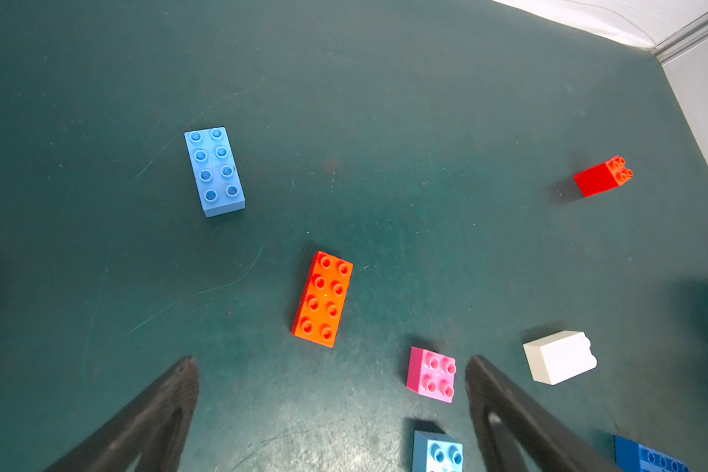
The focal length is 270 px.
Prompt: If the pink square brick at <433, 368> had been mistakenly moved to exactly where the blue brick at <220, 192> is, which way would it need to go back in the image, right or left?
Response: Right

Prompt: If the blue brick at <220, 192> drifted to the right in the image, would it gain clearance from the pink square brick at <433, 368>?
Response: No

